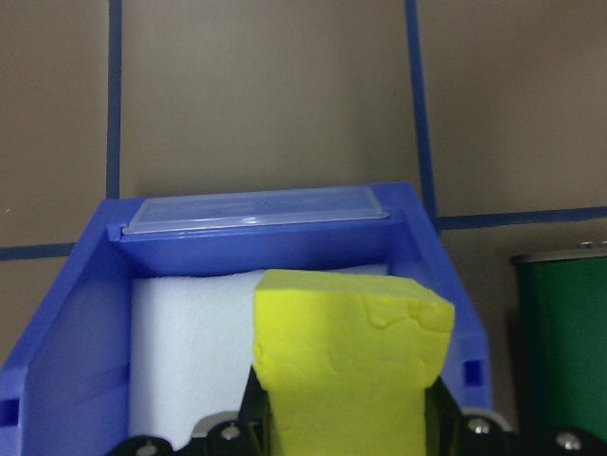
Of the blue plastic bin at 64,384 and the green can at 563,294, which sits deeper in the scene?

the green can

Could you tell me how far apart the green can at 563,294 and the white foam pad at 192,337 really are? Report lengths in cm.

About 22.5 cm, straight-line.

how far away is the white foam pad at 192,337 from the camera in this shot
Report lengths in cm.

28.0 cm.

